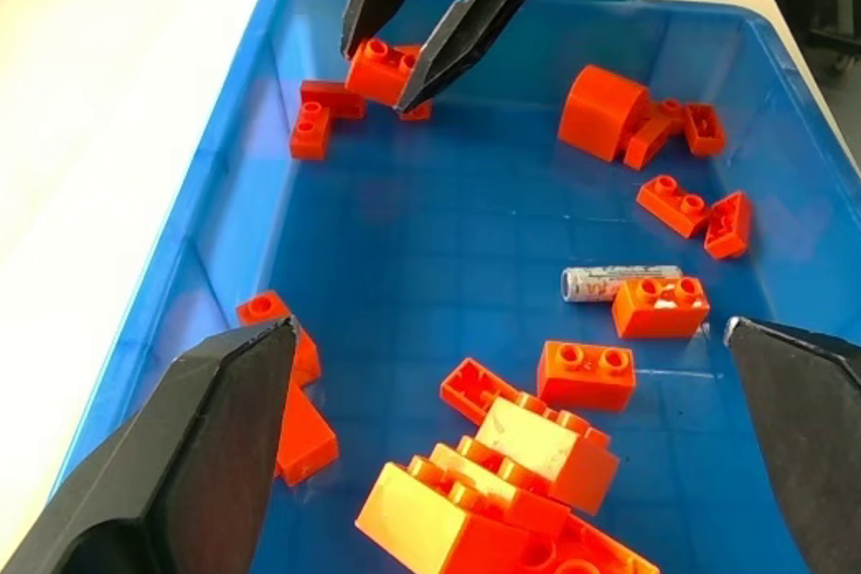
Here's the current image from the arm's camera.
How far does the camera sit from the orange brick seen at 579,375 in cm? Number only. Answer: 22.1
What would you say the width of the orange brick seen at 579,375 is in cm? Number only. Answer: 2.2
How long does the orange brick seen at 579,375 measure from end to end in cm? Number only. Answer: 3.3
